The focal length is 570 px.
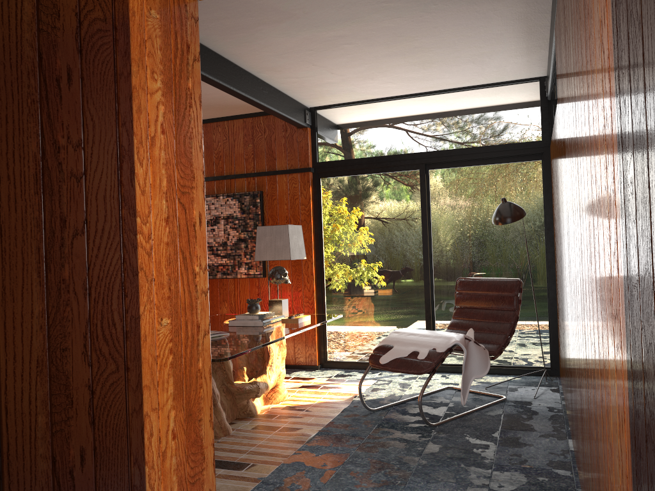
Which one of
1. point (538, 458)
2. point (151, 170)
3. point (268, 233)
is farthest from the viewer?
point (268, 233)

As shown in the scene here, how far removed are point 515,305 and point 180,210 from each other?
3289 millimetres

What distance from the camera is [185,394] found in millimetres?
1631

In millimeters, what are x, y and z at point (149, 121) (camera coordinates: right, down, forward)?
(-479, -335, 1526)

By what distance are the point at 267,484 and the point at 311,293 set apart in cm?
282

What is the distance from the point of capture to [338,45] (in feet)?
12.9

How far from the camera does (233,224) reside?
18.9 ft

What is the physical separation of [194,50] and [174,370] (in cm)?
97

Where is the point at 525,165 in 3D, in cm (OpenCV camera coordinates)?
(174, -70, 498)

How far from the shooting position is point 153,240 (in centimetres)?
152

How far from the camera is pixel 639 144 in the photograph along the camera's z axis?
861mm

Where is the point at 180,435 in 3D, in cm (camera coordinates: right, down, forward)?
(-42, 54, 160)

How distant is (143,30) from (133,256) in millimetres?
607

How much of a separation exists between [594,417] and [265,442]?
2148 mm

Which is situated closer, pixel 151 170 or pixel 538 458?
pixel 151 170

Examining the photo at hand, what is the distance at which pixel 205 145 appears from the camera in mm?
5949

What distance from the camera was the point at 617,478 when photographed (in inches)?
50.7

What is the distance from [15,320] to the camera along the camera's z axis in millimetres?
1110

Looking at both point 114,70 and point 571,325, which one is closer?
point 114,70

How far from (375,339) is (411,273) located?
722 mm

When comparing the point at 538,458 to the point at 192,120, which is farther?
the point at 538,458

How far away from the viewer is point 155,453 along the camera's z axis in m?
1.49

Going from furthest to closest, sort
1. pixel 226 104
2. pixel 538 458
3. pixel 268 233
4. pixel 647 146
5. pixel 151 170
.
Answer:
pixel 226 104 > pixel 268 233 > pixel 538 458 > pixel 151 170 > pixel 647 146
